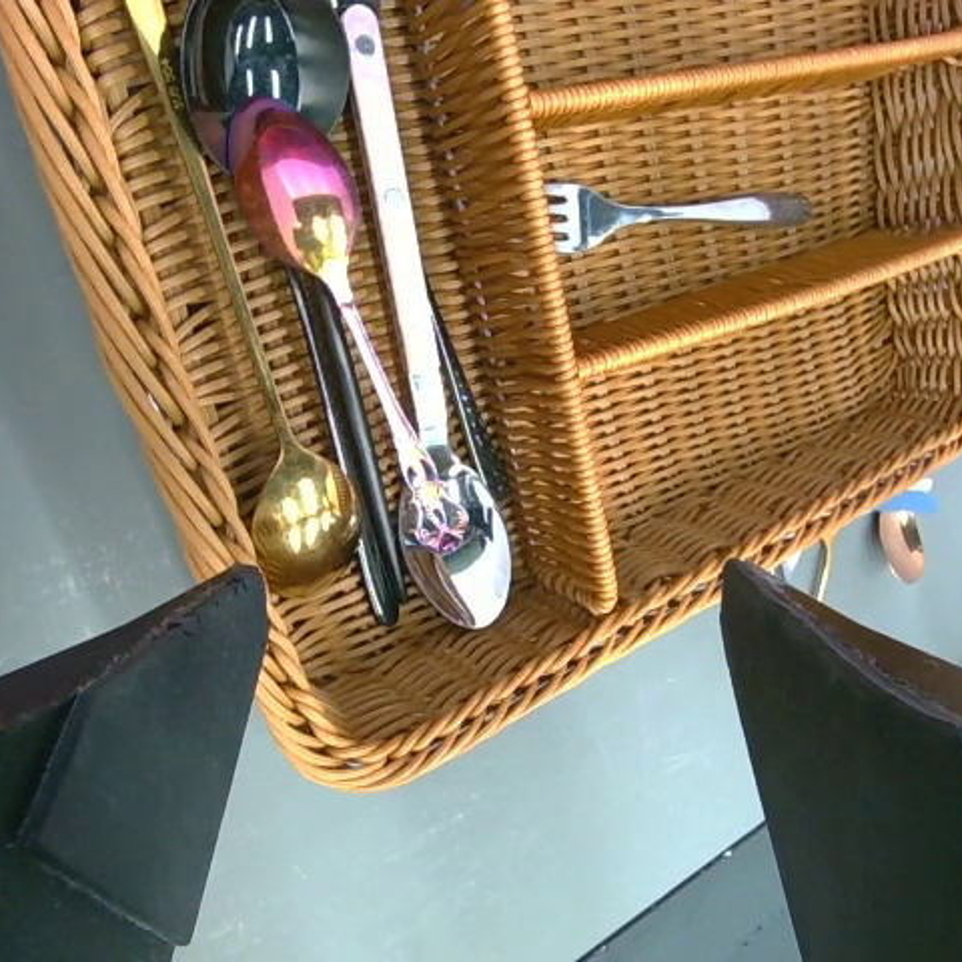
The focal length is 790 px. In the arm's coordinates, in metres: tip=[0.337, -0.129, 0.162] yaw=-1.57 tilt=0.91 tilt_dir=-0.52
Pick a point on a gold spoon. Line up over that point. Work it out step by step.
Gold spoon: at (305, 512)
Spot straight below the gripper: (288, 504)
Gap right in the image ~ 0.006 m
Gap up in the image ~ -0.004 m
Image right, in the arm's axes = (cos(yaw), sin(yaw)) = (cos(-1.57), sin(-1.57)) = (0.001, -1.000)
Image up, in the arm's axes = (-sin(yaw), cos(yaw)) = (1.000, 0.001)
Move = gap right * image right + gap up * image up = 0.006 * (0.001, -1.000) + (-0.004) * (1.000, 0.001) = (-0.004, -0.006) m
Target = tip + move = (0.337, -0.129) + (-0.004, -0.006) = (0.333, -0.135) m
Length of the move = sqrt((-0.004)**2 + (-0.006)**2) = 0.007 m
Lined up before moving (within 0.02 m)? 0.007 < 0.02, so yes
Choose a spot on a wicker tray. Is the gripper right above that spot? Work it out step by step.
Wicker tray: at (335, 746)
Spot straight below the gripper: (288, 504)
Gap right in the image ~ 0.000 m
Gap up in the image ~ -0.068 m
Image right, in the arm's axes = (cos(yaw), sin(yaw)) = (cos(-1.57), sin(-1.57)) = (0.001, -1.000)
Image up, in the arm's axes = (-sin(yaw), cos(yaw)) = (1.000, 0.001)
Move = gap right * image right + gap up * image up = 0.000 * (0.001, -1.000) + (-0.068) * (1.000, 0.001) = (-0.068, 0.000) m
Target = tip + move = (0.337, -0.129) + (-0.068, 0.000) = (0.269, -0.129) m
Length of the move = sqrt((-0.068)**2 + 0.000**2) = 0.068 m
Lined up (within 0.02 m)? 0.068 >= 0.02, so no
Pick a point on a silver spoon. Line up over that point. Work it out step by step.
Silver spoon: at (455, 552)
Spot straight below the gripper: (288, 504)
Gap right in the image ~ 0.057 m
Gap up in the image ~ -0.021 m
Image right, in the arm's axes = (cos(yaw), sin(yaw)) = (cos(-1.57), sin(-1.57)) = (0.001, -1.000)
Image up, in the arm's axes = (-sin(yaw), cos(yaw)) = (1.000, 0.001)
Move = gap right * image right + gap up * image up = 0.057 * (0.001, -1.000) + (-0.021) * (1.000, 0.001) = (-0.021, -0.057) m
Target = tip + move = (0.337, -0.129) + (-0.021, -0.057) = (0.316, -0.186) m
Length of the move = sqrt((-0.021)**2 + (-0.057)**2) = 0.061 m
Lined up before moving (within 0.02 m)? 0.061 >= 0.02, so no
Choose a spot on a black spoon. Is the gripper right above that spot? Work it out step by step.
Black spoon: at (265, 51)
Spot straight below the gripper: (288, 504)
Gap right in the image ~ -0.010 m
Gap up in the image ~ 0.130 m
Image right, in the arm's axes = (cos(yaw), sin(yaw)) = (cos(-1.57), sin(-1.57)) = (0.001, -1.000)
Image up, in the arm's axes = (-sin(yaw), cos(yaw)) = (1.000, 0.001)
Move = gap right * image right + gap up * image up = -0.010 * (0.001, -1.000) + 0.130 * (1.000, 0.001) = (0.130, 0.010) m
Target = tip + move = (0.337, -0.129) + (0.130, 0.010) = (0.467, -0.119) m
Length of the move = sqrt(0.130**2 + 0.010**2) = 0.130 m
Lined up (within 0.02 m)? 0.130 >= 0.02, so no
